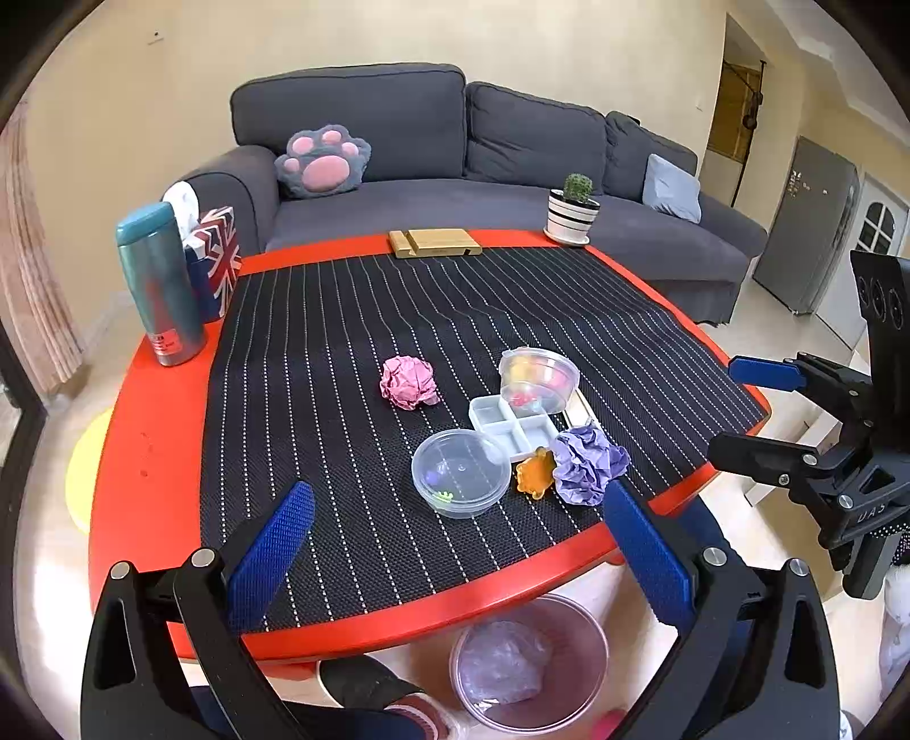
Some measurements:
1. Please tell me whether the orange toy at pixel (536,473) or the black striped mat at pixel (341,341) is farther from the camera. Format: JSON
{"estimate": "black striped mat"}
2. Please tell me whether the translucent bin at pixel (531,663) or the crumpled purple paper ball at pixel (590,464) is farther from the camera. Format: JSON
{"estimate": "translucent bin"}
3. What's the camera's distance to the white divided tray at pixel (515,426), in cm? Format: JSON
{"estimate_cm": 24.9}
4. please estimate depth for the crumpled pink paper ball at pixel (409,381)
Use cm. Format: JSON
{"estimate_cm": 25.2}
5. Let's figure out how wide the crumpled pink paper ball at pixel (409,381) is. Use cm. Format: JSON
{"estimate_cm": 4.2}
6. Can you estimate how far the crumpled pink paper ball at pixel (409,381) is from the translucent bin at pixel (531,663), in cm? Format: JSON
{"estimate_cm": 54.2}
